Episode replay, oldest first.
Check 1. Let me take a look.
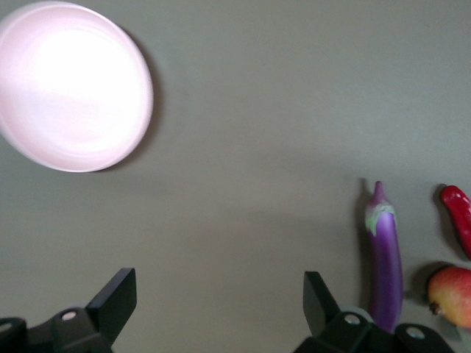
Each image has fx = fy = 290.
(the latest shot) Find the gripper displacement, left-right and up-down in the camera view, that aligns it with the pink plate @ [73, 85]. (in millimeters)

left: 198; up: 164

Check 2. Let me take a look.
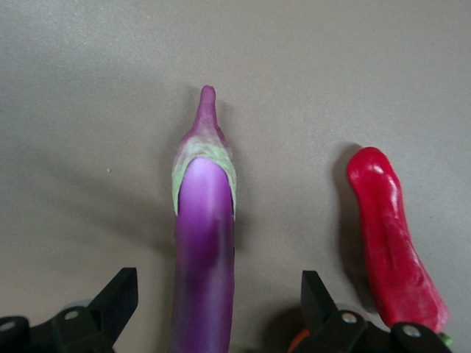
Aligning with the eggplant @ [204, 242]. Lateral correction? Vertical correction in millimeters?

left: 8; up: 29

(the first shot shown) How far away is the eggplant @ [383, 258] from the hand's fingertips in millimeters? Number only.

305

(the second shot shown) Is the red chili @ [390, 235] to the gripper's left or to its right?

right

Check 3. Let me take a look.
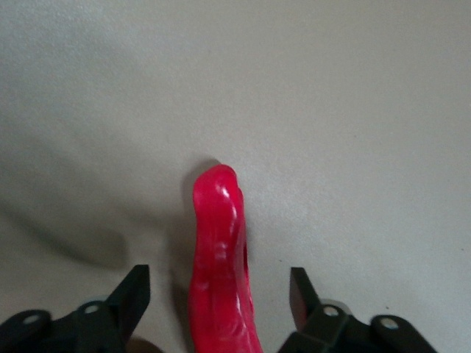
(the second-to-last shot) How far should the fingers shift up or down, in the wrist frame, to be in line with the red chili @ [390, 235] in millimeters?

up: 28

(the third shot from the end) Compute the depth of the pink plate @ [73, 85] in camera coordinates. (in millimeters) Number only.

358

